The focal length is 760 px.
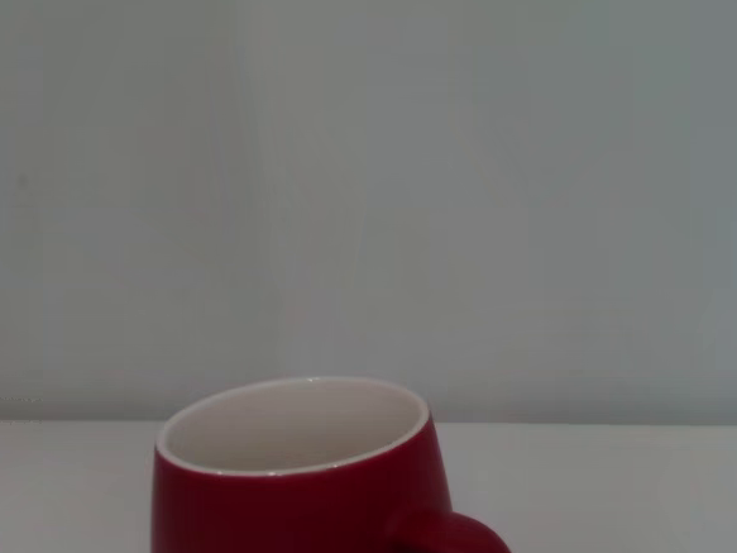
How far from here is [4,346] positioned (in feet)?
1.63

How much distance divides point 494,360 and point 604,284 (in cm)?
7.9

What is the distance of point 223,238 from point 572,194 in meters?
0.20

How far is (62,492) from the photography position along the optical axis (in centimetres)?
41.0

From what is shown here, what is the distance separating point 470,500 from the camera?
37.9 centimetres

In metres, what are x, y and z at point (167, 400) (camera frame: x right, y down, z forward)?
(-0.129, 0.080, 0.496)

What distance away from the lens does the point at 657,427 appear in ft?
1.46

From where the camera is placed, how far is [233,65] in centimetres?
42.9

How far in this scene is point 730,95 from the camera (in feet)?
1.32

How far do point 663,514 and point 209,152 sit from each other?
30.6 cm

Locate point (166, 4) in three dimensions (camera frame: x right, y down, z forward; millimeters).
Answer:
(-111, -149, 424)

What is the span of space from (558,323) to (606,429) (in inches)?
2.62

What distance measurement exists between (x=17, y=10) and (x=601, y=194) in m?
0.34

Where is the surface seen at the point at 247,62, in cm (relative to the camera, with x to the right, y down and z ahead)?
(-6.8, -11.9, 42.8)

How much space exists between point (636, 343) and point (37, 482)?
34.7cm

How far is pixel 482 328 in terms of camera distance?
459 mm

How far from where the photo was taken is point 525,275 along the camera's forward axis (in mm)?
447

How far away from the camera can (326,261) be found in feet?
1.50
